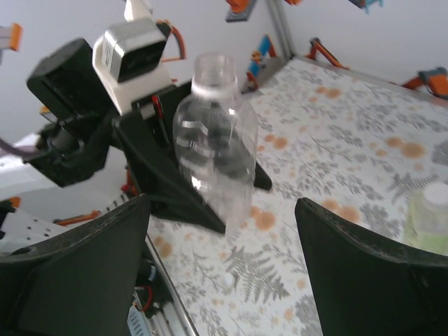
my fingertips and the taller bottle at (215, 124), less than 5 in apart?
yes
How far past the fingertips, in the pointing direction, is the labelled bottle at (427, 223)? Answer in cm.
around 7.8 cm
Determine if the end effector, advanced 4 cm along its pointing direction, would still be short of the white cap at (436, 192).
yes
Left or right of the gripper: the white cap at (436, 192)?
right
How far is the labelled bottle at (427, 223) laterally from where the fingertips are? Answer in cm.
24.2 cm to the right
